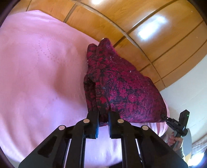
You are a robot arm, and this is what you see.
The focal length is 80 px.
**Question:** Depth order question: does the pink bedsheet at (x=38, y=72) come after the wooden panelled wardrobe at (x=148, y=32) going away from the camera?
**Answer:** nope

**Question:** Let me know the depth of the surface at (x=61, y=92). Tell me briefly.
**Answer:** Roughly 0.135 m from the viewpoint.

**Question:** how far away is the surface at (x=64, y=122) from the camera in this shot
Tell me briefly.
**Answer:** Maybe 0.112 m.

